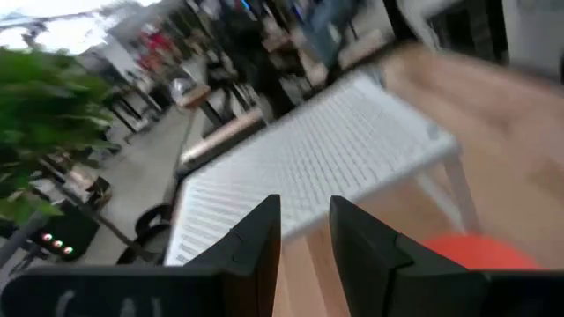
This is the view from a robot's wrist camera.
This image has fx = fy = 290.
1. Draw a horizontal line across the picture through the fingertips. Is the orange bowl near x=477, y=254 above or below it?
below
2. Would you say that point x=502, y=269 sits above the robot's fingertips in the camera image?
no
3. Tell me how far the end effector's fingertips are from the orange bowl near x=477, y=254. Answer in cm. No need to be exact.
~24 cm
